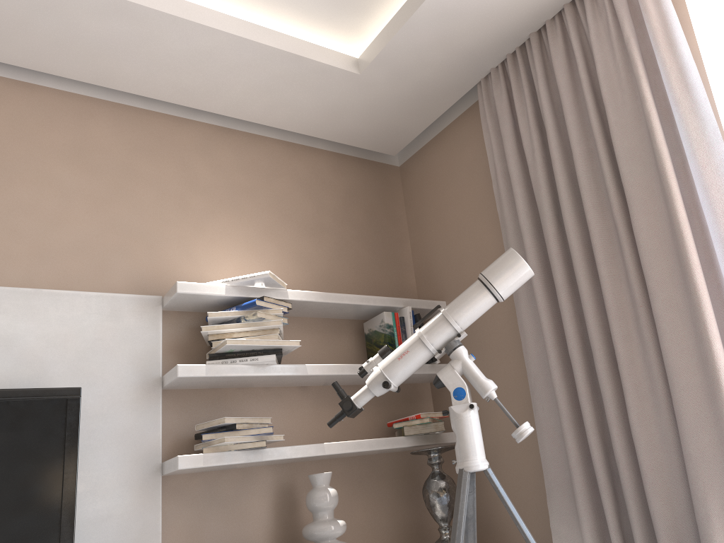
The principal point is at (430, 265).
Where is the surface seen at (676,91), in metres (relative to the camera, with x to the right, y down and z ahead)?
(0.83, -0.59, 2.10)

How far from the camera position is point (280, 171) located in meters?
3.16

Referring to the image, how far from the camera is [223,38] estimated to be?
2491 millimetres

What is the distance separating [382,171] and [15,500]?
232 cm

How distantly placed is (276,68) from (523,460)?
200 centimetres

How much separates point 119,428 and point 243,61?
5.06 ft

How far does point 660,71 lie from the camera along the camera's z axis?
2247 millimetres

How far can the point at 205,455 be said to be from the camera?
7.36ft

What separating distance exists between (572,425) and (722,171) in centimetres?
102

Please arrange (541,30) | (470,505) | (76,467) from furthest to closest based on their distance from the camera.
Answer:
(541,30) → (76,467) → (470,505)

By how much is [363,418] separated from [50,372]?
4.30 ft

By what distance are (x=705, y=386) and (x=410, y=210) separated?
6.71ft

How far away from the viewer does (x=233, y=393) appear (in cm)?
262

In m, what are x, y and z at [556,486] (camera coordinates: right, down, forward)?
(0.47, 0.83, 2.35)

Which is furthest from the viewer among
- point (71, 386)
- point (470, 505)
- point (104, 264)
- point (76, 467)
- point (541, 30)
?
point (541, 30)

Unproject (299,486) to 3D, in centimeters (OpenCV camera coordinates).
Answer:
(-56, 94, 264)

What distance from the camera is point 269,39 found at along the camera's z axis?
8.45ft

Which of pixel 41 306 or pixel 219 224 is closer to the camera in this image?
pixel 41 306

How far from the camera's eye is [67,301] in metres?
2.32

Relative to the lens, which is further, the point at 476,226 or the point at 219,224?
the point at 476,226

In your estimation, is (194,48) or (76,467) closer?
(76,467)

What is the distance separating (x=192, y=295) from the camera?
8.04 ft

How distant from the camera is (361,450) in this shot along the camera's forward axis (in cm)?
262
